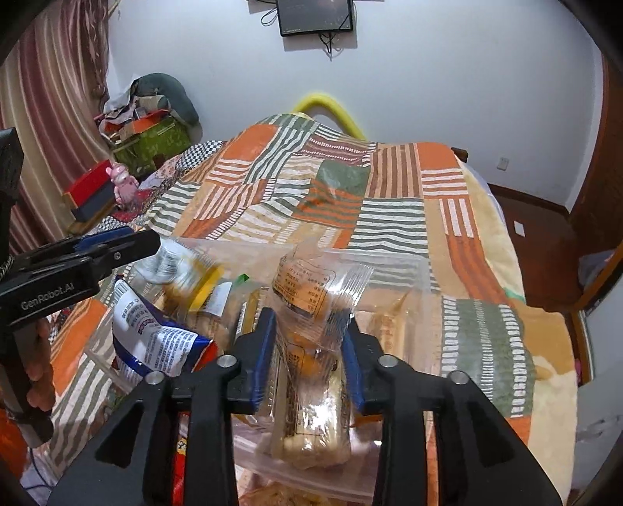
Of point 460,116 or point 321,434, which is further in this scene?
point 460,116

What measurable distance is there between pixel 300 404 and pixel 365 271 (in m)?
0.080

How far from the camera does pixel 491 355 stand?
14.3 centimetres

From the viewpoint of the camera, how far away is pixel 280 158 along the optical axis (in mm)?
540

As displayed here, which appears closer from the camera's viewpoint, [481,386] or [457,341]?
[481,386]

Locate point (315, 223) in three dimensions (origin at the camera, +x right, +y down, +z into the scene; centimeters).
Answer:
(1.8, -6.1, 41.7)

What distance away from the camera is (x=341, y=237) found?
0.378 metres

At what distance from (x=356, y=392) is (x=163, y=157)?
1370 millimetres

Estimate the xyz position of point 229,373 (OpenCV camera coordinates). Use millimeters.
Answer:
(-25, 38, 71)

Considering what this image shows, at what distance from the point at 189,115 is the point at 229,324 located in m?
1.690

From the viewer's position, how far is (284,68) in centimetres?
107.5

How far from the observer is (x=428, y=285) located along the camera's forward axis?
142 millimetres

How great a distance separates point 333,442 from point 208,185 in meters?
0.592

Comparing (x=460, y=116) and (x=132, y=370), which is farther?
(x=460, y=116)

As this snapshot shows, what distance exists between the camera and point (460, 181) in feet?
1.344

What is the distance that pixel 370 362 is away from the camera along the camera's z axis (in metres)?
0.078

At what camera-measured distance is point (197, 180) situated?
1.863 feet

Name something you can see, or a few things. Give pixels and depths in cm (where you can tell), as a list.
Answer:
- red packet (183, 455)
- falling packet (187, 272): 18.3 cm
- pink toy (124, 181): 79.7 cm
- red box (89, 187)
- bin (389, 260): 16.6 cm
